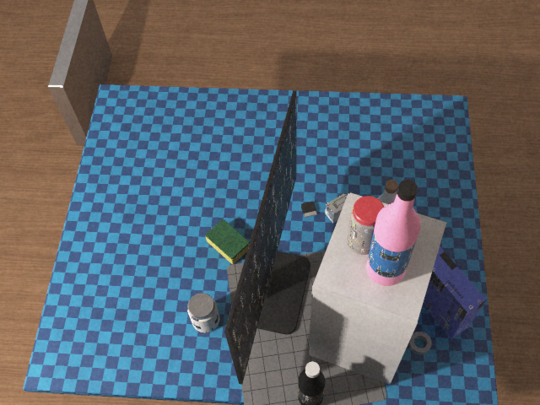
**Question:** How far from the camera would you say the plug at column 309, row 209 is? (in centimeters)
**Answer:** 185 cm

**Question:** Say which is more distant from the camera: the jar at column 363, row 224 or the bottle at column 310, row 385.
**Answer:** the bottle

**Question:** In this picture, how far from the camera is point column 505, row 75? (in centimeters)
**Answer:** 314 cm

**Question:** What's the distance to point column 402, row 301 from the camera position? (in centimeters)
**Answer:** 127 cm

